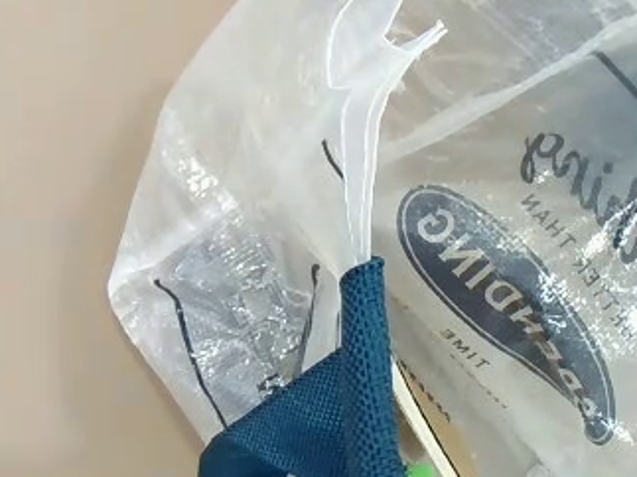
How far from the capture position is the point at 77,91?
1.275 ft

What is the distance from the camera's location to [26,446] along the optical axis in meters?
0.34

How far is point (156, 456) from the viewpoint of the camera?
361 millimetres

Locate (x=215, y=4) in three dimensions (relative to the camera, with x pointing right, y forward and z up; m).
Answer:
(-0.066, 0.424, 0.144)

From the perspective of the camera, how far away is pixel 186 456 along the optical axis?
1.197 feet

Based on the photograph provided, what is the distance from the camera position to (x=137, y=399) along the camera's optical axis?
363 millimetres

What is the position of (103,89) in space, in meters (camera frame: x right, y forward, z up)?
(-0.124, 0.394, 0.087)

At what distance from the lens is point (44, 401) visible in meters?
0.35

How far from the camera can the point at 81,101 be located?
0.39m

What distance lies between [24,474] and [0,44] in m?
0.24

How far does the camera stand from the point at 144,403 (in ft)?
1.20

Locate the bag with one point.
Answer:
(590, 271)
